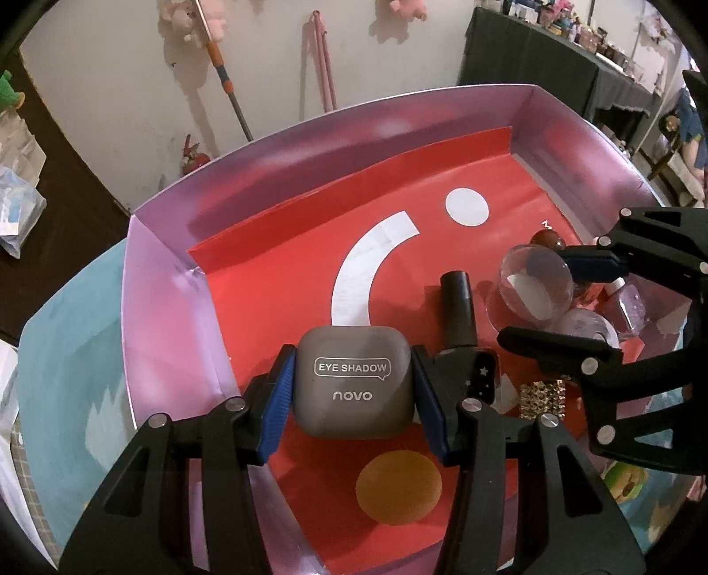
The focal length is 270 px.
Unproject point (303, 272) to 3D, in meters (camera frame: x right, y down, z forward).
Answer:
(-0.028, -0.006, 0.159)

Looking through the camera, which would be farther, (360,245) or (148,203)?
(360,245)

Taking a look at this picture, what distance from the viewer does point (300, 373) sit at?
0.102m

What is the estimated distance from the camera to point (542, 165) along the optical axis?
187mm

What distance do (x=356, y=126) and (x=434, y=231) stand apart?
80 millimetres

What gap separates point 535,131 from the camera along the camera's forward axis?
175mm

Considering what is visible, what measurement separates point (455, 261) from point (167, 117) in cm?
113.4

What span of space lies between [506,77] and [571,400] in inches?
52.38

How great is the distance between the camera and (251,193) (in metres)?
0.141

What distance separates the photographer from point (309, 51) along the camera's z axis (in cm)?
74.9

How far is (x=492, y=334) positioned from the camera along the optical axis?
0.447 ft

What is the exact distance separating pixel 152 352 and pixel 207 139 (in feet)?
3.728

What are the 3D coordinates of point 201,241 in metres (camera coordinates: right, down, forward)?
(-0.092, -0.025, 0.148)

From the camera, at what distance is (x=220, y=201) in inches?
5.32

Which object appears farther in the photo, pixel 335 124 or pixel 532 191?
pixel 532 191

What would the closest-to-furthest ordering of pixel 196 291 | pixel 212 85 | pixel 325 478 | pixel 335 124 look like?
pixel 325 478 < pixel 335 124 < pixel 196 291 < pixel 212 85

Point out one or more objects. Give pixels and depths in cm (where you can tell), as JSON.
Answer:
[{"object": "starred cap", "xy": [460, 304], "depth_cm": 12.8}, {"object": "cup", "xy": [536, 283], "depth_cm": 10.2}, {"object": "grey square eye shadow case", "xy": [354, 380], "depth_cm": 10.0}, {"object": "teal cloth", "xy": [66, 354]}, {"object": "pink-walled box", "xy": [168, 283], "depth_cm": 12.7}]

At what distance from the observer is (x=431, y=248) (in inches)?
6.33
